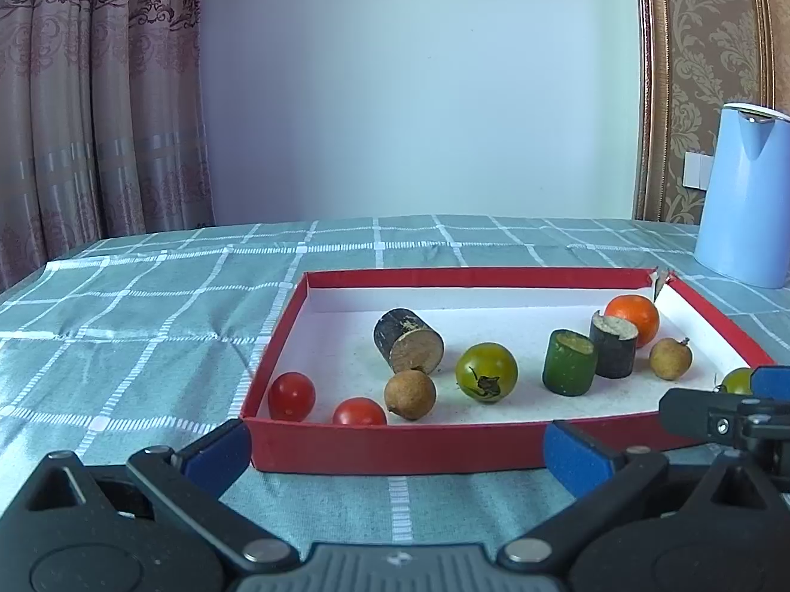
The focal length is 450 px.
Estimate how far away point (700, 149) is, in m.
0.854
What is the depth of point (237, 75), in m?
1.093
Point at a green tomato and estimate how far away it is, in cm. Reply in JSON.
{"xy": [485, 371], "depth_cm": 23.3}
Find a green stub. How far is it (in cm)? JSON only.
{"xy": [572, 355], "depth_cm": 24.2}
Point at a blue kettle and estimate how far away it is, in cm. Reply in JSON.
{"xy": [747, 221], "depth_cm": 42.0}
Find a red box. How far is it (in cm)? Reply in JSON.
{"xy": [322, 339], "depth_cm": 31.4}
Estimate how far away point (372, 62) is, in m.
1.035
